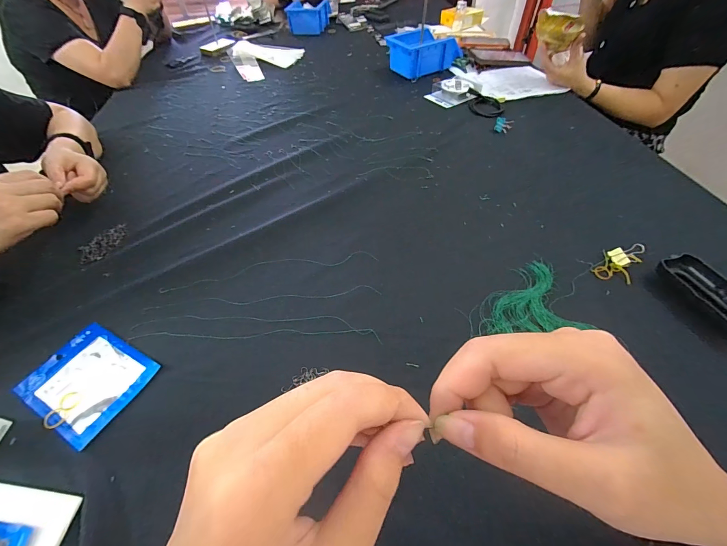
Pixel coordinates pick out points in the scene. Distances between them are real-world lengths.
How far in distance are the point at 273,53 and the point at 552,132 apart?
2.749ft

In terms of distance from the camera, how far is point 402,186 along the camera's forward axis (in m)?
0.541

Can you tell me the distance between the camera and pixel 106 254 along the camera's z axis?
0.482 m

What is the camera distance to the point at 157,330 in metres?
0.390

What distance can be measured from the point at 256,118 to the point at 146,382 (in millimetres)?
632

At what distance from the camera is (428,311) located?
39.5cm

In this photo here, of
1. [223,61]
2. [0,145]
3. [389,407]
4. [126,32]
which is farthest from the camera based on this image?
[223,61]

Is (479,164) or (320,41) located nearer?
(479,164)

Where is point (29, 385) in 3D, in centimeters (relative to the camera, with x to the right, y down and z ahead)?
(-37.2, 12.5, 35.0)

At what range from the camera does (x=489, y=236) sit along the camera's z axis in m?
0.471

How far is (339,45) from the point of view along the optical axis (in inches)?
40.55

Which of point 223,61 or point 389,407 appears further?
point 223,61

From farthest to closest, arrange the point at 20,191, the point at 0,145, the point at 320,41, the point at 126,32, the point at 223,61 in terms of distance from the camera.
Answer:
the point at 320,41
the point at 223,61
the point at 126,32
the point at 0,145
the point at 20,191

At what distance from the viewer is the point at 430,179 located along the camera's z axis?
55.9 centimetres

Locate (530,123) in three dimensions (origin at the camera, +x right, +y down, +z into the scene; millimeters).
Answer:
(352, -316, 659)

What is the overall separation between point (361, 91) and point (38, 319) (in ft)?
2.553

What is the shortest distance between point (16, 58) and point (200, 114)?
0.623m

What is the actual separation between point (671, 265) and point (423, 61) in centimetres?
71.7

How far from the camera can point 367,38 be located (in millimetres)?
1033

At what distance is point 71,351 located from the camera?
37.7 centimetres

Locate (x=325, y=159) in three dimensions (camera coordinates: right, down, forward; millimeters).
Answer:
(-73, -221, 610)

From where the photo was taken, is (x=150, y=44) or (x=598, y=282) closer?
(x=598, y=282)

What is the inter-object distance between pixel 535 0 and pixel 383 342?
7.804ft
